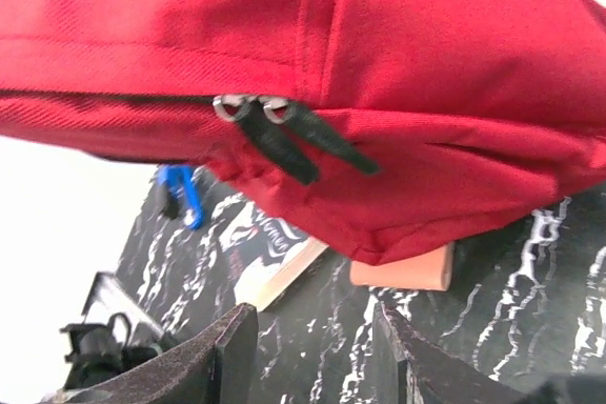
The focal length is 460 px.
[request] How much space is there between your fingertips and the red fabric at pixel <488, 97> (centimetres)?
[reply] 12.0 centimetres
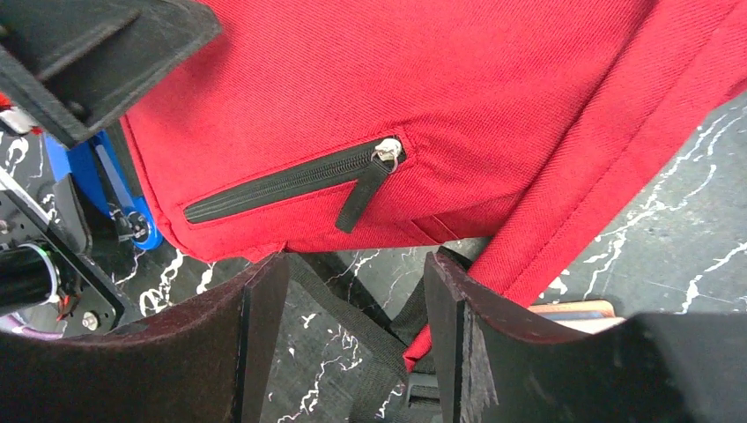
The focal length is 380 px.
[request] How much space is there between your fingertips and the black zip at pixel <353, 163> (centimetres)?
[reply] 5.4 centimetres
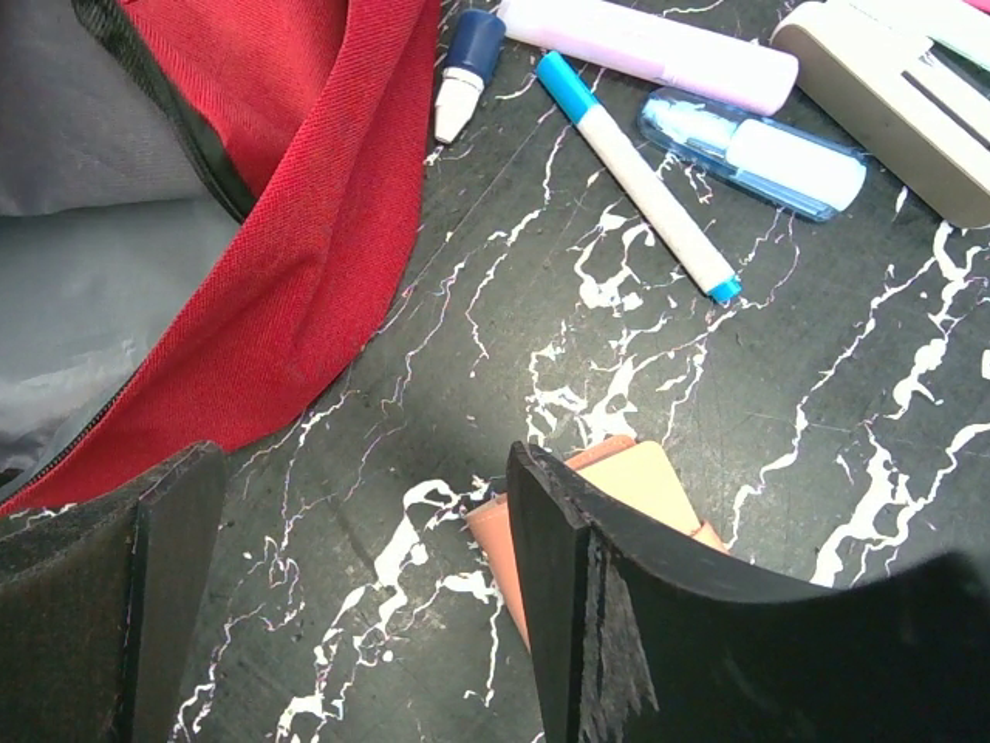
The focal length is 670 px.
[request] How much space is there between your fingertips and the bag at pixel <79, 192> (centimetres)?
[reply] 18.0 centimetres
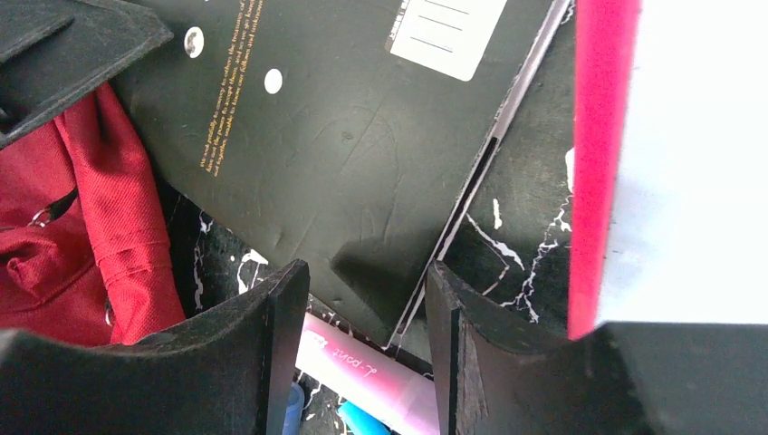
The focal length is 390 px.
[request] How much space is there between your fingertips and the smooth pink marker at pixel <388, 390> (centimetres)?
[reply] 4.9 centimetres
